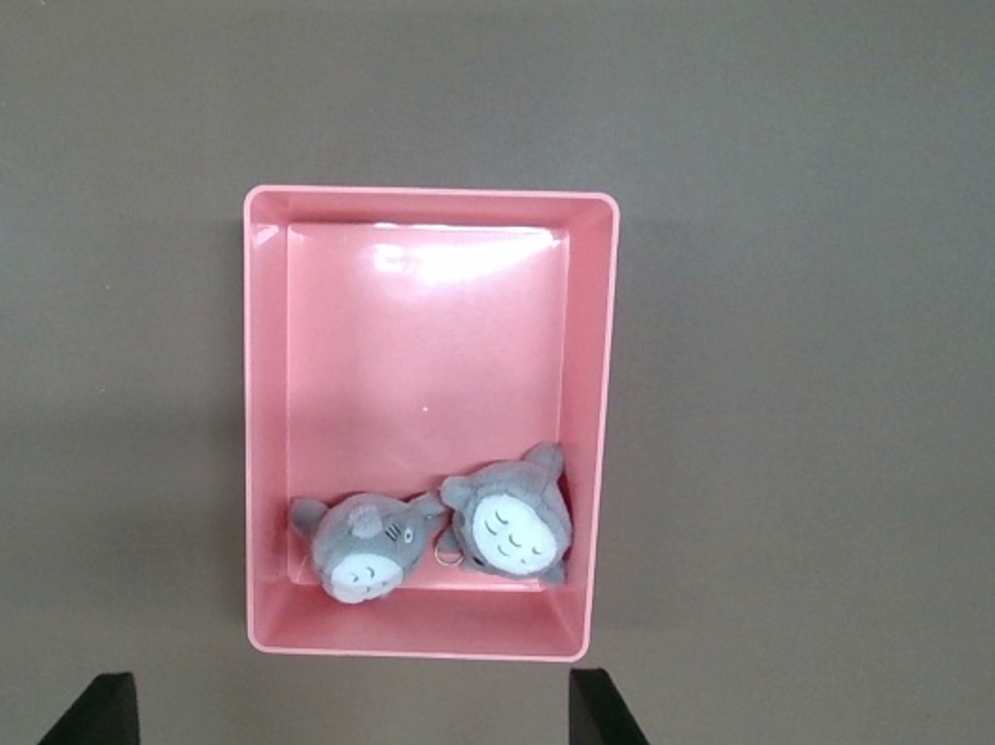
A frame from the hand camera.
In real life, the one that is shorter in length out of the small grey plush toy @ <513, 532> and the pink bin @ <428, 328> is the small grey plush toy.
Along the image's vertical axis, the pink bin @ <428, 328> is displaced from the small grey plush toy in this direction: up.
